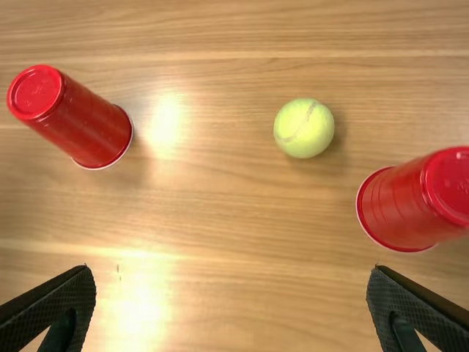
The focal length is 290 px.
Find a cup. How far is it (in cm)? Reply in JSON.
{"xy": [412, 204], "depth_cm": 22.6}
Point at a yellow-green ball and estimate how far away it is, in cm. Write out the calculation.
Position in the image: (303, 126)
Edges: (303, 98), (303, 158)
Size in pixels = 158 − 98 = 60 px
Physical size ≈ 6.3 cm
Depth = focal length × physical size ÷ size in pixels = 290 × 6.3 ÷ 60 = 30.4 cm
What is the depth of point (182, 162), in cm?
36.2
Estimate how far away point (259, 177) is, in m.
0.343
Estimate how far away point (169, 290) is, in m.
0.324
